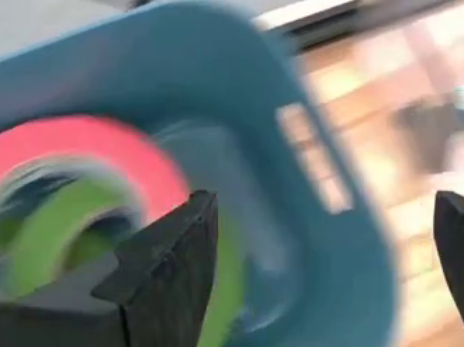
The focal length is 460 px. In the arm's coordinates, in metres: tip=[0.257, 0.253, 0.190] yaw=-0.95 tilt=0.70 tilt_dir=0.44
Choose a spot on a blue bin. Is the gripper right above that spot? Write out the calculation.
Blue bin: pixel (177, 63)
Where the gripper would land: (259, 266)
Error right in the image ≈ -0.053 m
Error up in the image ≈ 0.102 m
Image right, in the arm's axes = (cos(yaw), sin(yaw)) = (cos(-0.95), sin(-0.95)) = (0.582, -0.813)
Image up, in the arm's axes = (-sin(yaw), cos(yaw)) = (0.813, 0.582)
Move = error right * image right + error up * image up = -0.053 * (0.582, -0.813) + 0.102 * (0.813, 0.582) = (0.052, 0.102) m
Goal = tip + move = (0.257, 0.253) + (0.052, 0.102) = (0.309, 0.355) m
Distance to move = sqrt(0.052^2 + 0.102^2) = 0.114 m
Lined up (within 0.02 m)? 0.114 >= 0.02, so no
